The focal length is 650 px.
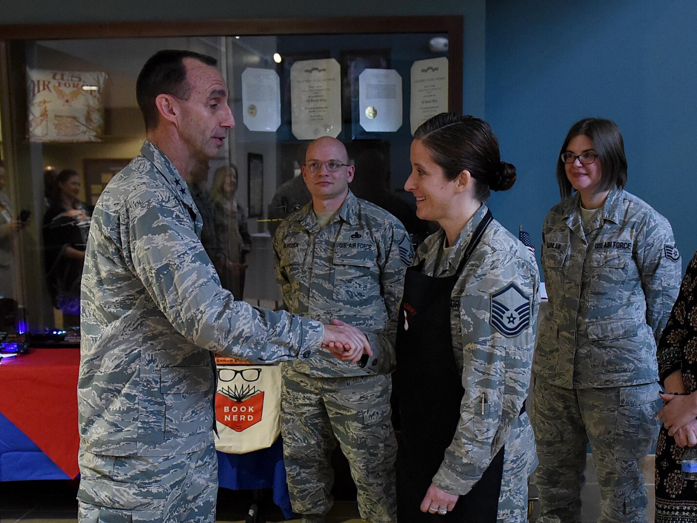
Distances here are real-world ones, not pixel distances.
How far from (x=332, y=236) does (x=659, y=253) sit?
1.36m

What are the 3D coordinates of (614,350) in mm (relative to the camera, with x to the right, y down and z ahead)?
(1044, 350, 2581)

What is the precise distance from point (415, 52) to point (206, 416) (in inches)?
90.2

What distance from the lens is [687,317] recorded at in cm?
213

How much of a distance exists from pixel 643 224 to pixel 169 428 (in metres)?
1.94

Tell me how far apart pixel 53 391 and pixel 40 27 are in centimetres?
189

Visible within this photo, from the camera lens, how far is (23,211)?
11.9 ft

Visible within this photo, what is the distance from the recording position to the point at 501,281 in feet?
5.29

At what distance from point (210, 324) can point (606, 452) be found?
1780 mm

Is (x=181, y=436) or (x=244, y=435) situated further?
(x=244, y=435)

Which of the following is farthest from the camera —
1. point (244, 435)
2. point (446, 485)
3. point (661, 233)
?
point (244, 435)

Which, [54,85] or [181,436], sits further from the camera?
[54,85]

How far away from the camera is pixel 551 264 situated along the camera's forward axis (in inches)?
110

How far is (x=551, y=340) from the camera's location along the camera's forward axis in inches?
109

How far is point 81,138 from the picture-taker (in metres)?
3.59

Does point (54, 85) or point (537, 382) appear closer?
point (537, 382)

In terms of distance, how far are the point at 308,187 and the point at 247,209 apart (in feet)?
2.01

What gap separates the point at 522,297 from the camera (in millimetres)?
1613

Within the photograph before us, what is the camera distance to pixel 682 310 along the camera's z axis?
2162mm

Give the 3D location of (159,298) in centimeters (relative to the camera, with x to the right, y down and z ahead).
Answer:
(-48, 9, 164)

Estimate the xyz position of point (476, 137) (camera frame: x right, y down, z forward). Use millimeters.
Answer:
(338, -328, 1730)

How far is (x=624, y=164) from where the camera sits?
2692 millimetres

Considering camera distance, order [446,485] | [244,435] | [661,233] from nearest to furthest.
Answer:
1. [446,485]
2. [661,233]
3. [244,435]
